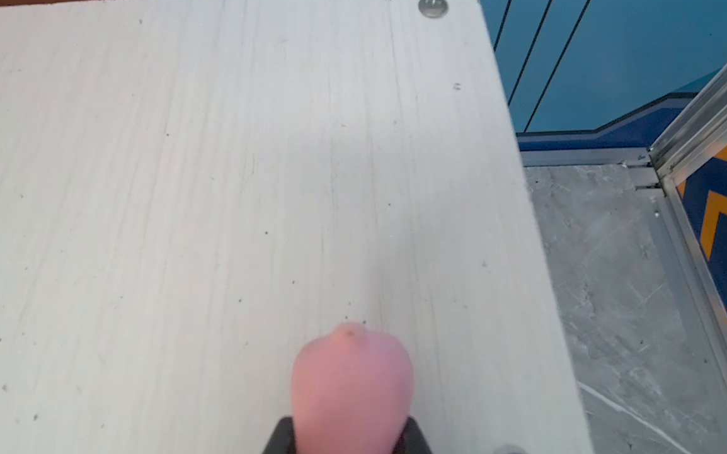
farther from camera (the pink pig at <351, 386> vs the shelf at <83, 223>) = The shelf.
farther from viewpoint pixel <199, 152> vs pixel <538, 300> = Pixel <199, 152>.
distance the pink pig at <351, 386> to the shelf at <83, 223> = 0.107 metres.
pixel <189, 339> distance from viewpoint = 0.122 metres.
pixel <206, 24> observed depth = 0.174 metres.
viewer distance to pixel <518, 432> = 0.112 metres.
